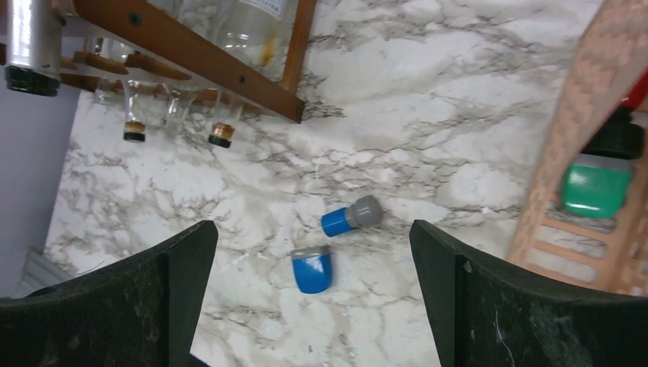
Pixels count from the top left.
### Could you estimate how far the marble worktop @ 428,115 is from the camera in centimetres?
I'd estimate 36.1cm.

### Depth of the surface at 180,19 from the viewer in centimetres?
The camera is 50.5cm from the surface at 180,19.

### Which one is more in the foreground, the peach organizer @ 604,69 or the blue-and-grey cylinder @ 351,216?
The peach organizer sits closer.

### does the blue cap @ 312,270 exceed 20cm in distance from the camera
Yes

